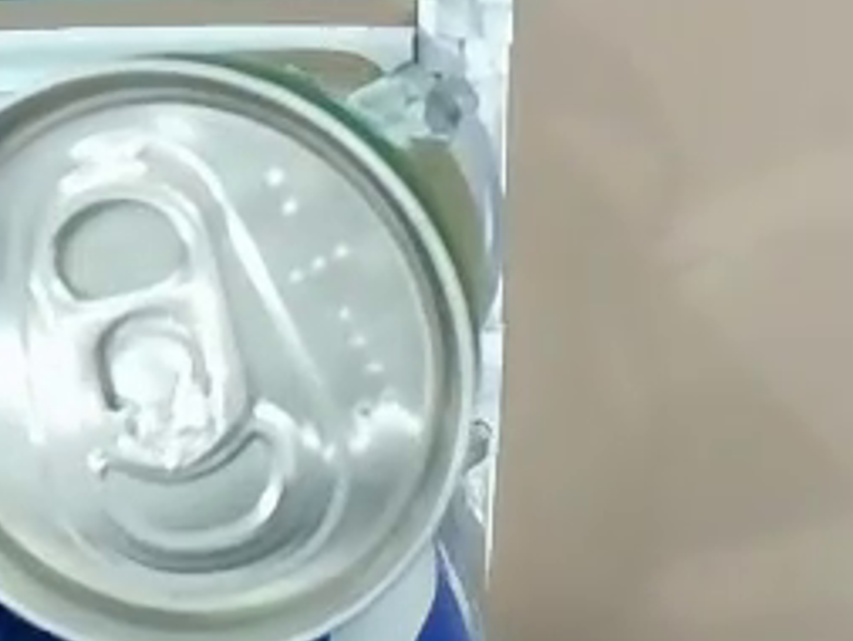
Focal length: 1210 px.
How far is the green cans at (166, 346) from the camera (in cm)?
10.1
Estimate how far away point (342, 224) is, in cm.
9.6
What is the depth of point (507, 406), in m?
0.24
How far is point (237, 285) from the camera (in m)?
0.10
